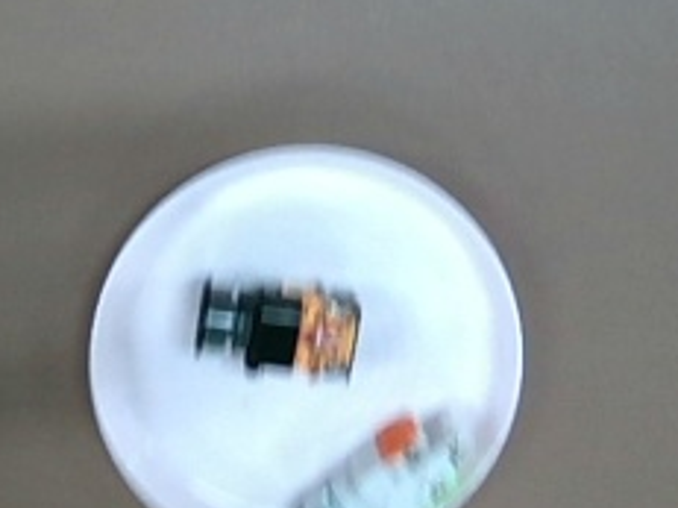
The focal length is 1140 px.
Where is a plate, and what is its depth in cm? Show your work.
Position in the image: (215, 444)
Endpoints: (89, 359), (520, 359)
Apparent size = 520 - 89 = 431 px
Real size ≈ 18.7 cm
Depth = focal length × real size / apparent size = 1140 × 18.7 / 431 = 49.5 cm
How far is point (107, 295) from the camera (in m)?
0.482
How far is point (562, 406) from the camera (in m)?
0.509
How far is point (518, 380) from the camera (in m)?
0.489
